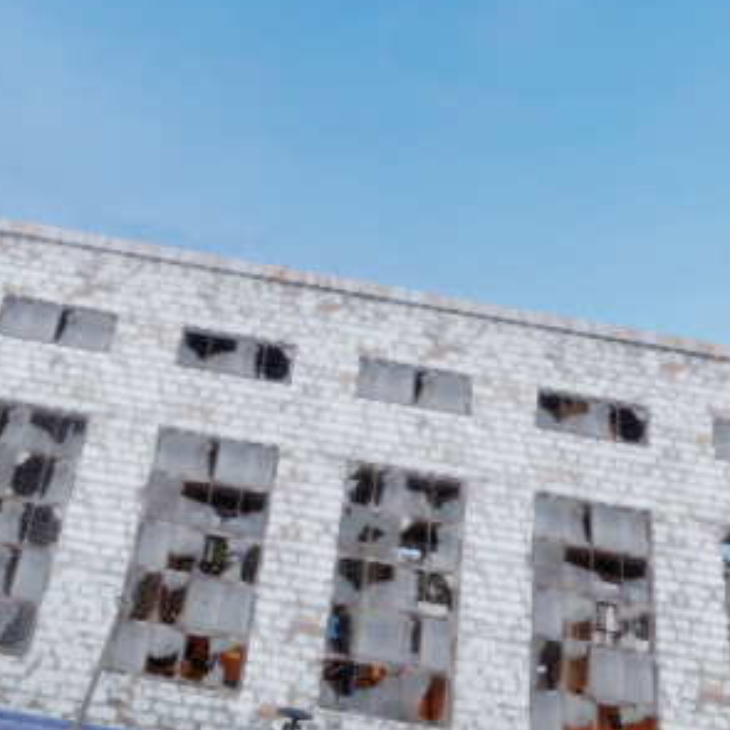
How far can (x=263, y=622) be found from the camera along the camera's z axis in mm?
18256

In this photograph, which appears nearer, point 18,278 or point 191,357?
point 18,278

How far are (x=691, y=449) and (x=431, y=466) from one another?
21.6 feet

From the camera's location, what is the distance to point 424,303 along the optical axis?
20.5 metres

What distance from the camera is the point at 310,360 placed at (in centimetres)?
1995

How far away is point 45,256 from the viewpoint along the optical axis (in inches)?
766

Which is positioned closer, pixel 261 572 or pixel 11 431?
pixel 261 572

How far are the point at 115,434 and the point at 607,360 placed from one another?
491 inches

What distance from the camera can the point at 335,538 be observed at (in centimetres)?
1897

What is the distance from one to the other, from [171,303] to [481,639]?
412 inches

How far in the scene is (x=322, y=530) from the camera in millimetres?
18964

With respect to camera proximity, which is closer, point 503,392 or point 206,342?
point 503,392

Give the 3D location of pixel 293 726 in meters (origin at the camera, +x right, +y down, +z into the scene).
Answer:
(-1.33, 6.02, 14.82)

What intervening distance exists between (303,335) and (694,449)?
33.0 feet

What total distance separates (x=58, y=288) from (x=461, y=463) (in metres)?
10.8

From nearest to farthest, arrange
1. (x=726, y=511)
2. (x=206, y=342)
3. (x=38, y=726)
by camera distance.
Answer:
(x=38, y=726)
(x=726, y=511)
(x=206, y=342)

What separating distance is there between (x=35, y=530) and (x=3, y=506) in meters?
5.34

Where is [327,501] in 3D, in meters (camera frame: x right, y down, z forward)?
(-0.95, 3.00, 19.15)

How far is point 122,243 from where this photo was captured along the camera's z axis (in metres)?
19.7

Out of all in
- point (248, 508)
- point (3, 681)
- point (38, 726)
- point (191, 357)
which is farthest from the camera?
point (248, 508)

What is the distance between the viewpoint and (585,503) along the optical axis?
20336mm

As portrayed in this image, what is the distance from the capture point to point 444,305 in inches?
812

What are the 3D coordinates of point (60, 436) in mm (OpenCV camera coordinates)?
(-12190, 2715, 31508)
